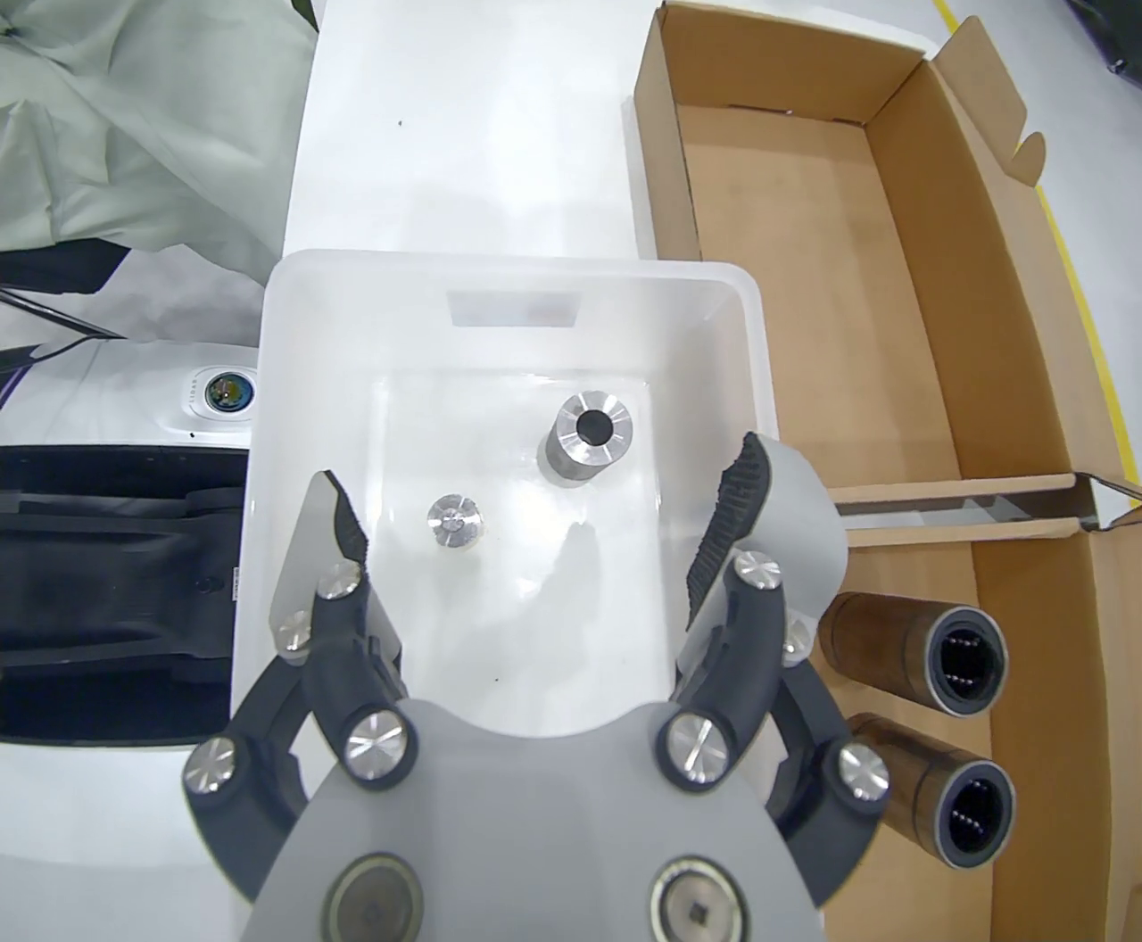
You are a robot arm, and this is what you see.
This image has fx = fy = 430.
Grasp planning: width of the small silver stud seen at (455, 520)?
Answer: 2.2 cm
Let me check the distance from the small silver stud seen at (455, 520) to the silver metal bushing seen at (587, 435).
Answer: 7.4 cm
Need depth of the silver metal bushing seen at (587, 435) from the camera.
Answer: 21.1 cm
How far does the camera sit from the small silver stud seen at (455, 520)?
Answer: 19.0 cm
